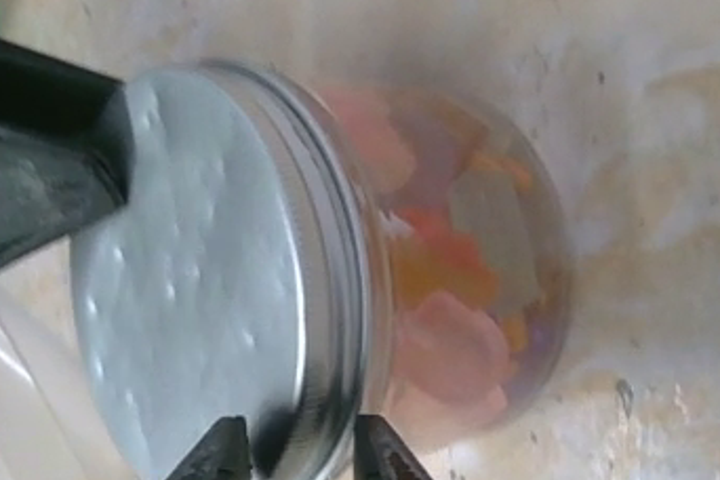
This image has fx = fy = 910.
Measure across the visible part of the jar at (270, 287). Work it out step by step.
Actual size ≈ 10.1 cm
Opposite edges: (72, 262), (565, 326)
Size in pixels = √((565 - 72)² + (326 - 262)²) = 497 px
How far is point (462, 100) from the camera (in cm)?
19.4
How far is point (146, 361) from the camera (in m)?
0.17
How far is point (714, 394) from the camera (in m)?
0.16
